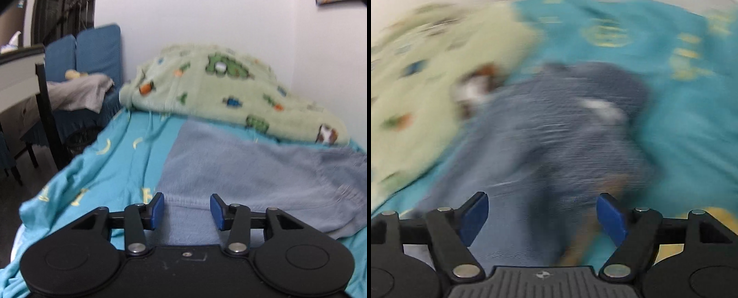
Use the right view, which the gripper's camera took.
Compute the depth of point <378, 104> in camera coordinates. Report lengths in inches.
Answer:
Close to 19.3 in.
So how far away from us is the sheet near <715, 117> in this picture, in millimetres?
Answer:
Roughly 174 mm.
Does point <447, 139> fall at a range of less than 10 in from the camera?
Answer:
No.
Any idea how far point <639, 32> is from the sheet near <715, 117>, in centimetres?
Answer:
That's roughly 16.8 cm.
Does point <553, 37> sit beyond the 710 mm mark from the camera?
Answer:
No.
